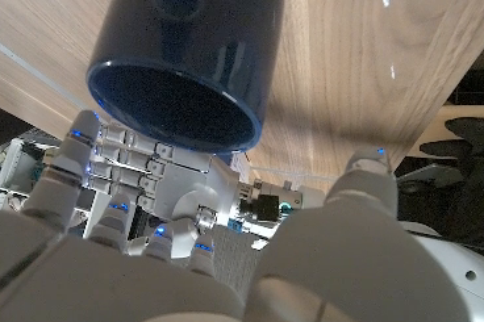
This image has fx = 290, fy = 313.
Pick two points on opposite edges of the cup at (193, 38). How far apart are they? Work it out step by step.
Real size ≈ 7.0 cm
Edge pixels: (104, 22), (275, 53)
Apparent size = sqrt((275 - 104)^2 + (53 - 22)^2) = 174 px
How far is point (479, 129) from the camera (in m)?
1.08
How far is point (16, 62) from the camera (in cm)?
37.5
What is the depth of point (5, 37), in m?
0.32
